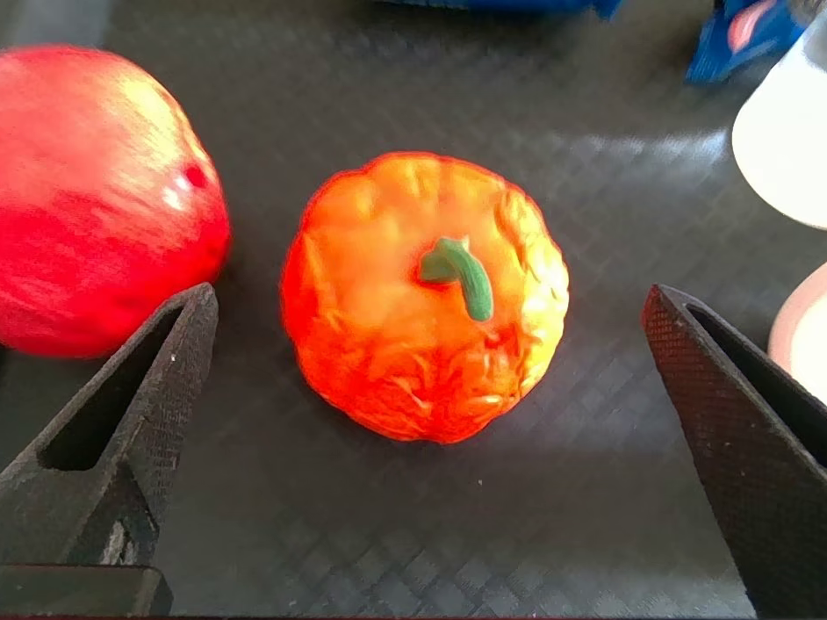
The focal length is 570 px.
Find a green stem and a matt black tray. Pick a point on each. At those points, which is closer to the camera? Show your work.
Green stem: at (448, 264), depth ≈ 12.3 cm
Matt black tray: at (542, 521), depth ≈ 16.6 cm
Comparison: 12.3 < 16.6
Closer: green stem
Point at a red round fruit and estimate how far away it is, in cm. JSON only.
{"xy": [53, 213], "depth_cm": 13.0}
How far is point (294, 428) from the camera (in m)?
0.176
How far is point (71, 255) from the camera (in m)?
0.134
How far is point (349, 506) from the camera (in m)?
0.168
